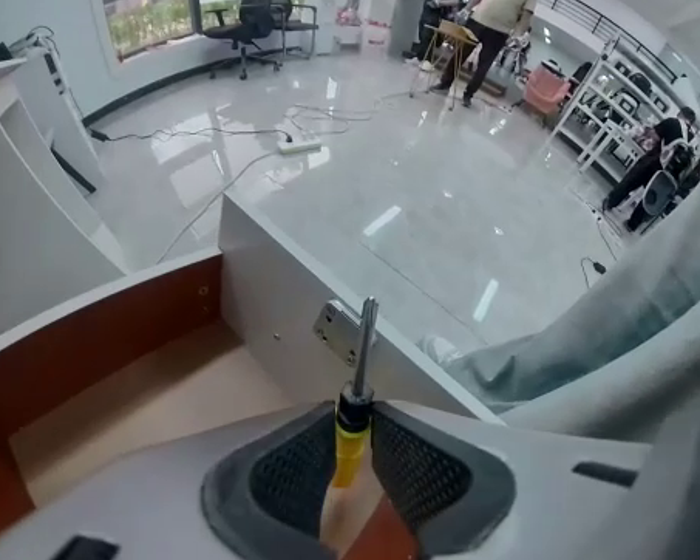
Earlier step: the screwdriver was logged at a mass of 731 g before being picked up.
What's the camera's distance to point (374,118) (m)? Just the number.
1.424
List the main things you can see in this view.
Screwdriver, gripper fingers, open wooden drawer or box, metal bracket, power strip, cables, chairs, shelving, people
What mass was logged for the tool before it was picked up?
The logged mass was 731 g.
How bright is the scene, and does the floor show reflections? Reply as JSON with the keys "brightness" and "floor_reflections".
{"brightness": "bright", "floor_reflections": true}
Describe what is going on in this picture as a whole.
A gripper holds a screwdriver with a yellow and black handle near a metal bracket on the panel of an open wooden drawer or box. Behind it is a bright room with a shiny tiled floor, where cables run to a white power strip. People, chairs and shelving are visible toward the far side and the right.
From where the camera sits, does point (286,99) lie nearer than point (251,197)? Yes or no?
No.
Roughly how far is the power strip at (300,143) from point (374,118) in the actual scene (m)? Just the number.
0.681
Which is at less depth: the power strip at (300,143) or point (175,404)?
point (175,404)
